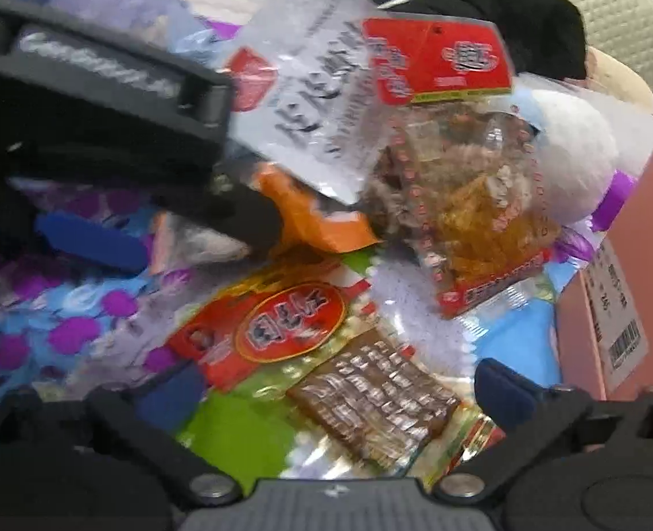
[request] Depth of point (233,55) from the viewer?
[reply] Point (233,55) sits about 20.7cm away.
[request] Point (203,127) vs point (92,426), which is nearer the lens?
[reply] Should be point (92,426).
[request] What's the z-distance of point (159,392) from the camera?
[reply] Maybe 9.5cm.
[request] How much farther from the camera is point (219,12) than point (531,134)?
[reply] Point (219,12) is farther by 18.5cm.
